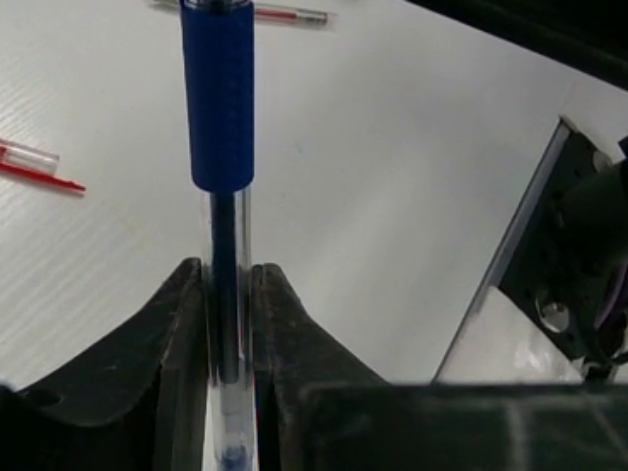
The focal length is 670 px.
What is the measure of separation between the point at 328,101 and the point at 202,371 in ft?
0.996

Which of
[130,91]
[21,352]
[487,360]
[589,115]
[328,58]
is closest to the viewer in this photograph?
[21,352]

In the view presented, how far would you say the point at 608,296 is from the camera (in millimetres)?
492

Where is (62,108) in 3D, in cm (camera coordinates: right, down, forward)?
(-12.1, -6.1, 30.9)

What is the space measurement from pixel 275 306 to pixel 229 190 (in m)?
0.022

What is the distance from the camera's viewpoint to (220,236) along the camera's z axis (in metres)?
0.112

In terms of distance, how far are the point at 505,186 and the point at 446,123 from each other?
0.062 m

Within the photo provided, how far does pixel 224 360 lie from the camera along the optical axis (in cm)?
13.1

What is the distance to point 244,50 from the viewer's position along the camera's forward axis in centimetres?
9.3

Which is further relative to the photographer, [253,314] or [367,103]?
[367,103]

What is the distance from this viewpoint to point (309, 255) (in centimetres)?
36.1

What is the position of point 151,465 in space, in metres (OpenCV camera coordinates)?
(-0.019, 0.027, 0.077)

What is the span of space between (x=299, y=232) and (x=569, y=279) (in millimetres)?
211

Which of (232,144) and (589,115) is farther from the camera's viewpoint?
(589,115)

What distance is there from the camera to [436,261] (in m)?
0.414

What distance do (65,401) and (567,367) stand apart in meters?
0.416

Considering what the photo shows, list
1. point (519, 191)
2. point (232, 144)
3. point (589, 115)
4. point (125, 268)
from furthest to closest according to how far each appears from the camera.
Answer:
point (589, 115)
point (519, 191)
point (125, 268)
point (232, 144)

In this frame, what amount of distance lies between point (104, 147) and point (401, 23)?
268 millimetres

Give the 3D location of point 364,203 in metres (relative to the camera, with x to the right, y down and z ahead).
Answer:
(0.029, -0.019, 0.398)

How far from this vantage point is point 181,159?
337 millimetres

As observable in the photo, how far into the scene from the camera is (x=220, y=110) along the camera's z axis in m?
0.097

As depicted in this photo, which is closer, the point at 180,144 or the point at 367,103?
the point at 180,144

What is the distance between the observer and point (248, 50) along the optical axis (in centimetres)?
9.4
